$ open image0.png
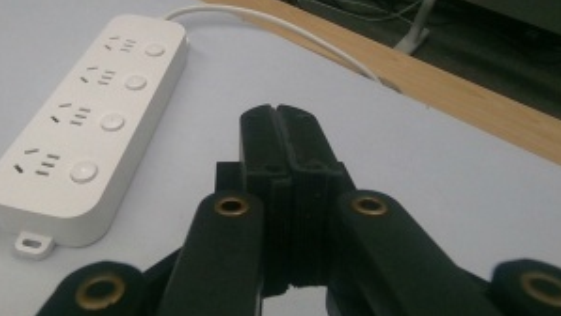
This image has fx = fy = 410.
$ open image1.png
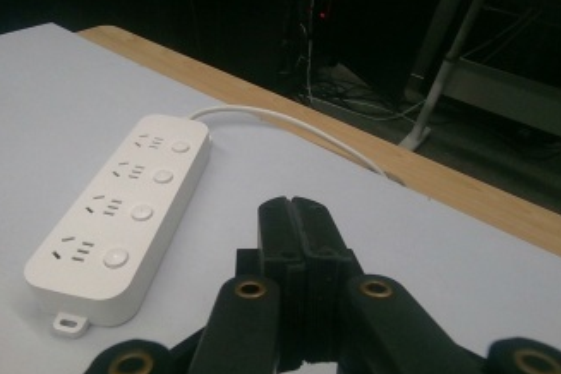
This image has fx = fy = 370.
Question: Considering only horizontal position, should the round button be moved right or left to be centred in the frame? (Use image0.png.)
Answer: right

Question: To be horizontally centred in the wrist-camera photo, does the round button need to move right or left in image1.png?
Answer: right

